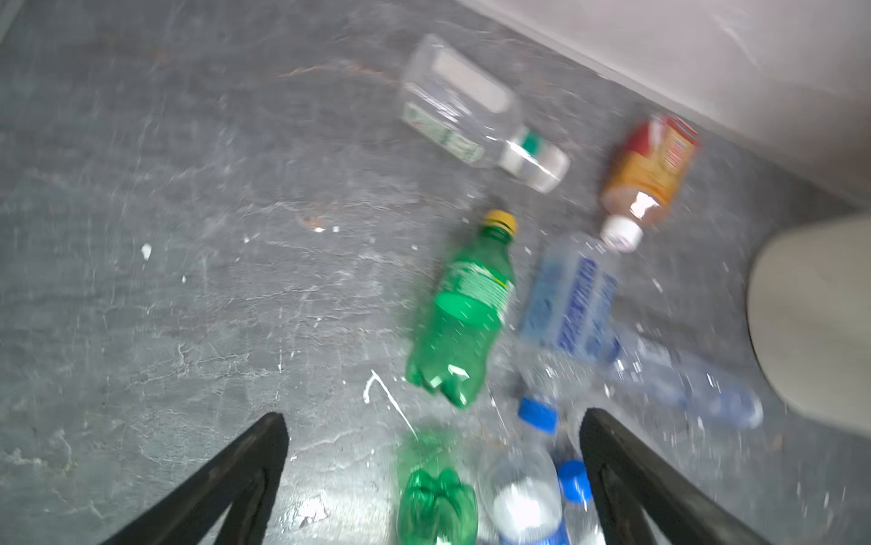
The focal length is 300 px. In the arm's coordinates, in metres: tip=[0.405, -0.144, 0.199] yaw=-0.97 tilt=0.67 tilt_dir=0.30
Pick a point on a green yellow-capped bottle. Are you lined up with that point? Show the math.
Green yellow-capped bottle: pixel (470, 305)
Where the gripper would land if lowered vertically: (385, 357)
Error right in the picture ≈ 0.058 m
Error up in the picture ≈ 0.040 m
Picture right, in the arm's axes = (cos(yaw), sin(yaw)) = (cos(-0.97), sin(-0.97)) = (0.565, -0.825)
Picture up, in the arm's axes = (-sin(yaw), cos(yaw)) = (0.825, 0.565)
Move = error right × picture right + error up × picture up = 0.058 × (0.565, -0.825) + 0.040 × (0.825, 0.565) = (0.066, -0.025) m
Target = tip + move = (0.405, -0.144) + (0.066, -0.025) = (0.471, -0.169) m
Distance to move = √(0.066² + (-0.025)²) = 0.071 m
Lined up (within 0.02 m)? 0.071 ≥ 0.02, so no
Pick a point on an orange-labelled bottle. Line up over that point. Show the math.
Orange-labelled bottle: pixel (642, 186)
Where the gripper would land if lowered vertically: (385, 357)
Error right in the picture ≈ 0.237 m
Error up in the picture ≈ 0.146 m
Picture right, in the arm's axes = (cos(yaw), sin(yaw)) = (cos(-0.97), sin(-0.97)) = (0.565, -0.825)
Picture up, in the arm's axes = (-sin(yaw), cos(yaw)) = (0.825, 0.565)
Move = error right × picture right + error up × picture up = 0.237 × (0.565, -0.825) + 0.146 × (0.825, 0.565) = (0.254, -0.113) m
Target = tip + move = (0.405, -0.144) + (0.254, -0.113) = (0.659, -0.257) m
Distance to move = √(0.254² + (-0.113)²) = 0.278 m
Lined up before the move (within 0.02 m)? 0.278 ≥ 0.02, so no
